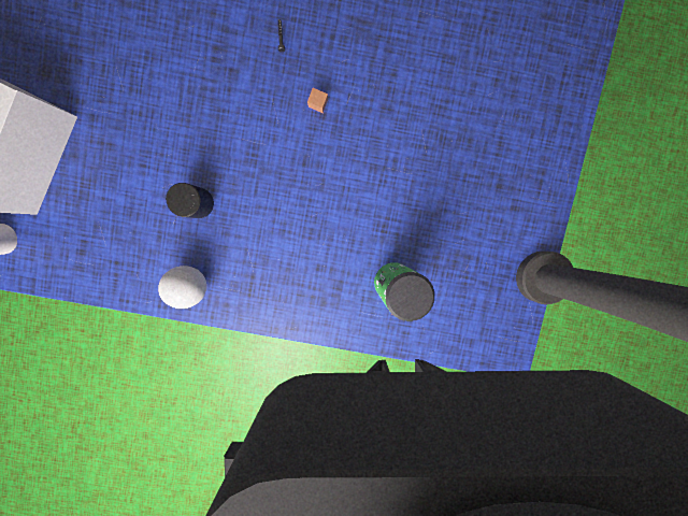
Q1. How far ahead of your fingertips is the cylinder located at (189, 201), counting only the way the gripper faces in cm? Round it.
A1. Around 31 centimeters.

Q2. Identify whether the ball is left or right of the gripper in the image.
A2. Left.

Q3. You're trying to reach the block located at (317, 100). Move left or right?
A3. Left.

